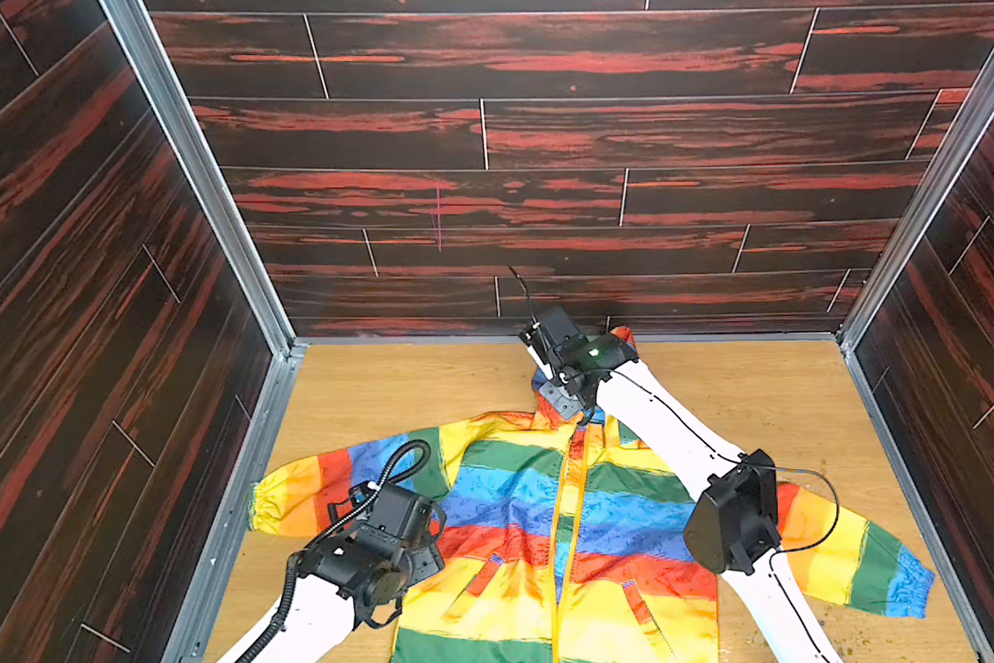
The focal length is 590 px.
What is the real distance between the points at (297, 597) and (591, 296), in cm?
80.5
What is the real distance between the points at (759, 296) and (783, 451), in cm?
31.5
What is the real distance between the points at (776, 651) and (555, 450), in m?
0.467
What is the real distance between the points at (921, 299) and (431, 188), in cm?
86.4
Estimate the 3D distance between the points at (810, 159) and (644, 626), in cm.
77.1
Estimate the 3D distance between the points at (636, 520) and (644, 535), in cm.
2.9
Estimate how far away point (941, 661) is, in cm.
83.5
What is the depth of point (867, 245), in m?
1.077
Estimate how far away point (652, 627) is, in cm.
86.2
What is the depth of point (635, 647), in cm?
84.4
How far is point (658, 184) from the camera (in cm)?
96.5
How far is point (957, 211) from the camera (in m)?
0.943
